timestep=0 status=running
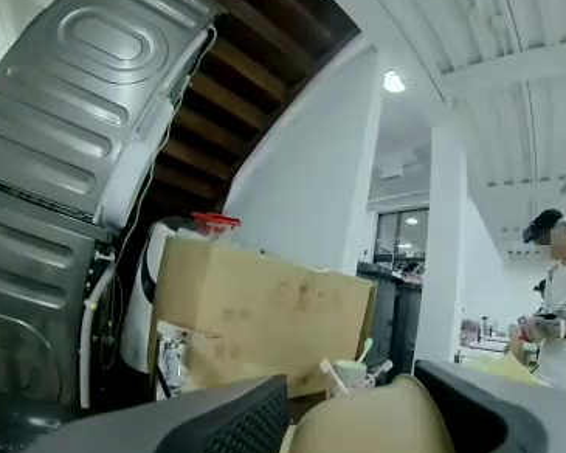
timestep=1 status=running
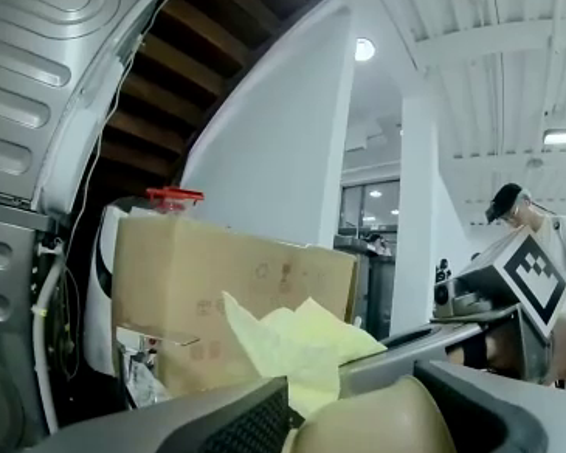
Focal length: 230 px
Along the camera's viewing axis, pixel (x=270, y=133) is 4.3ft out.
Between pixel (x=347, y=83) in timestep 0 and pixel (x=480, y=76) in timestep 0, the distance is 3.3ft.
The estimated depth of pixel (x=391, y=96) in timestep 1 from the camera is 7.8ft.
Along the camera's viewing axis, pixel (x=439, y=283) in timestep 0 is 4.1ft out.
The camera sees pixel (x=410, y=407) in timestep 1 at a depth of 0.2ft.
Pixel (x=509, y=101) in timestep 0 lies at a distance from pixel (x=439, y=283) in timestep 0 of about 5.7ft.
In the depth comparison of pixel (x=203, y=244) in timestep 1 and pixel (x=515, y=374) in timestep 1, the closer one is pixel (x=515, y=374) in timestep 1.
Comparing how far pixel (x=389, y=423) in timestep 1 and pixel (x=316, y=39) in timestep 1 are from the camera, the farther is pixel (x=316, y=39) in timestep 1.
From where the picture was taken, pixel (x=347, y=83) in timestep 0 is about 4.6ft away.
